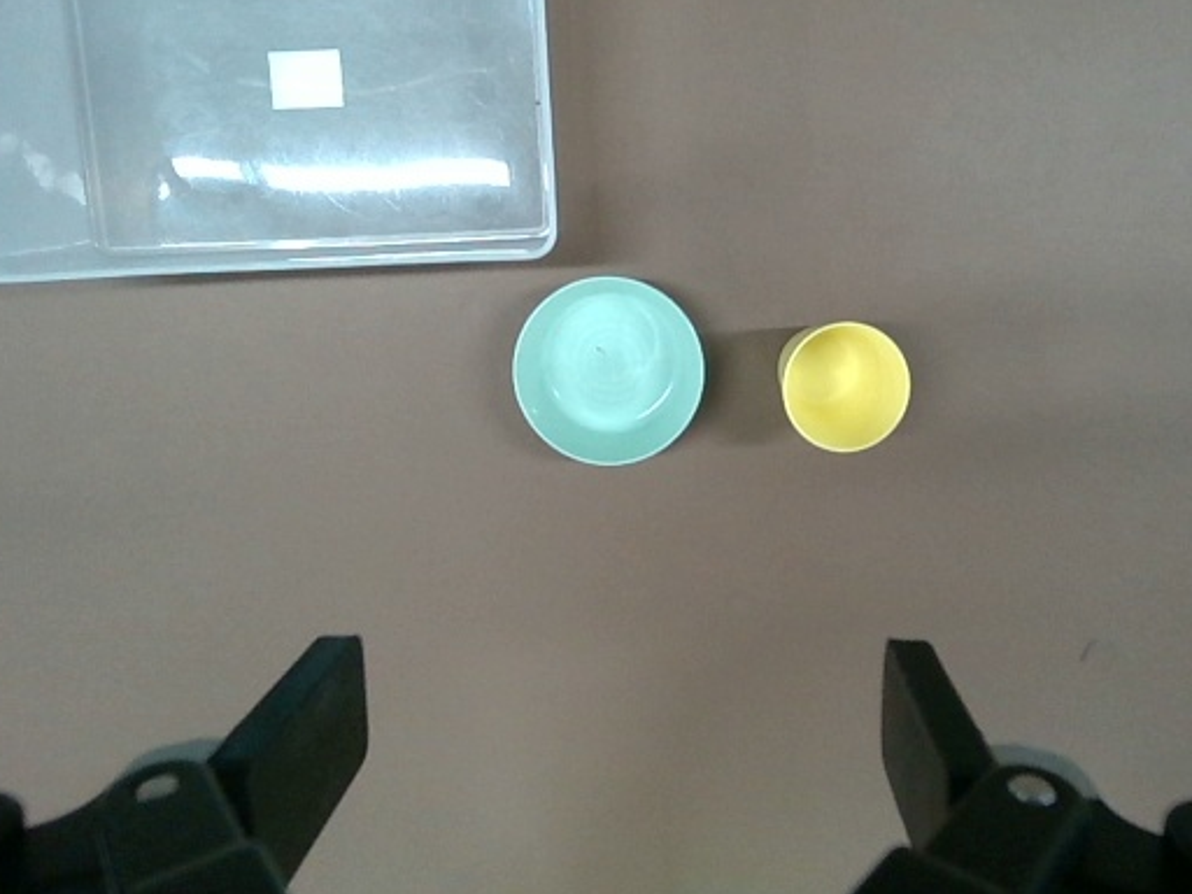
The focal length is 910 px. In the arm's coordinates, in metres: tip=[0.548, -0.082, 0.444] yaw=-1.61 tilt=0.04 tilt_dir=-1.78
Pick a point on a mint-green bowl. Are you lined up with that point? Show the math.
Mint-green bowl: pixel (608, 371)
Spot straight below the gripper: (640, 384)
Error right in the image ≈ -0.021 m
Error up in the image ≈ 0.010 m
Image right, in the arm's axes = (cos(yaw), sin(yaw)) = (cos(-1.61), sin(-1.61)) = (-0.039, -0.999)
Image up, in the arm's axes = (-sin(yaw), cos(yaw)) = (0.999, -0.039)
Move = error right × image right + error up × image up = -0.021 × (-0.039, -0.999) + 0.010 × (0.999, -0.039) = (0.011, 0.021) m
Goal = tip + move = (0.548, -0.082) + (0.011, 0.021) = (0.559, -0.061) m
Distance to move = √(0.011² + 0.021²) = 0.024 m
Lined up (within 0.02 m)? 0.024 ≥ 0.02, so no
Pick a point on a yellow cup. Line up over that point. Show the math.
Yellow cup: pixel (846, 385)
Spot straight below the gripper: (640, 384)
Error right in the image ≈ 0.130 m
Error up in the image ≈ 0.002 m
Image right, in the arm's axes = (cos(yaw), sin(yaw)) = (cos(-1.61), sin(-1.61)) = (-0.039, -0.999)
Image up, in the arm's axes = (-sin(yaw), cos(yaw)) = (0.999, -0.039)
Move = error right × image right + error up × image up = 0.130 × (-0.039, -0.999) + 0.002 × (0.999, -0.039) = (-0.003, -0.130) m
Goal = tip + move = (0.548, -0.082) + (-0.003, -0.130) = (0.545, -0.212) m
Distance to move = √((-0.003)² + (-0.130)²) = 0.130 m
Lined up before moving (within 0.02 m)? 0.130 ≥ 0.02, so no
